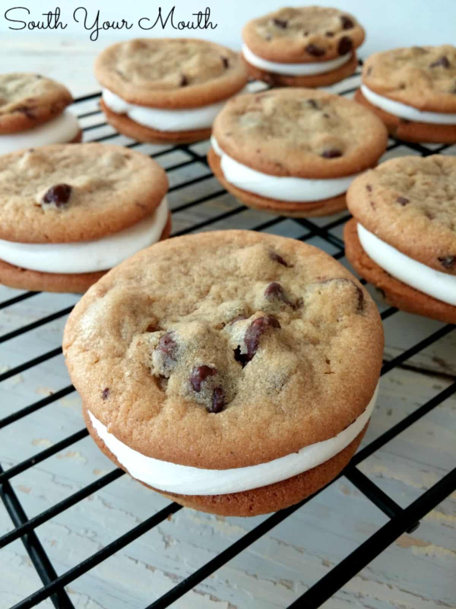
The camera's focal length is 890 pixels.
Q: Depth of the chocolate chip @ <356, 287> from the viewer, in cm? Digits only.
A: 22.7
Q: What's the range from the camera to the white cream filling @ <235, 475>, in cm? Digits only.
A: 20.0
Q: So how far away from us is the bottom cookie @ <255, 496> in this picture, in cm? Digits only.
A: 20.4
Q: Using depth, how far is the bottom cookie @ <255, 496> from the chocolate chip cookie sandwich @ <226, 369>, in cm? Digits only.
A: 3.0
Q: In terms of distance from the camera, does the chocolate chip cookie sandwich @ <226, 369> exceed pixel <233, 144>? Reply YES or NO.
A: NO
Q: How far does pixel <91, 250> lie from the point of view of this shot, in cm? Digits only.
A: 26.1
